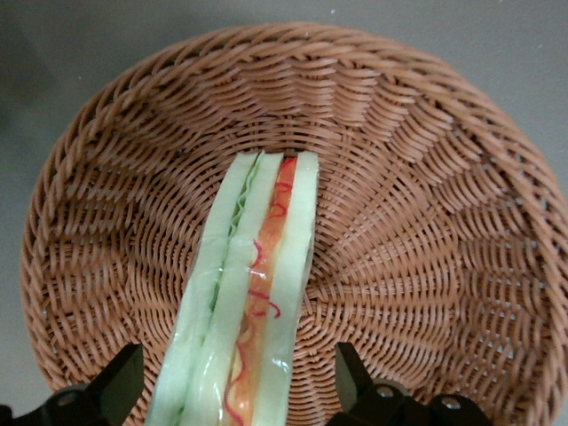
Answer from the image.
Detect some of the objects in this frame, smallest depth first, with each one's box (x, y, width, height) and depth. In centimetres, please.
- wrapped sandwich: [146, 153, 173, 273], 12.7 cm
- brown wicker basket: [21, 23, 547, 402], 20.2 cm

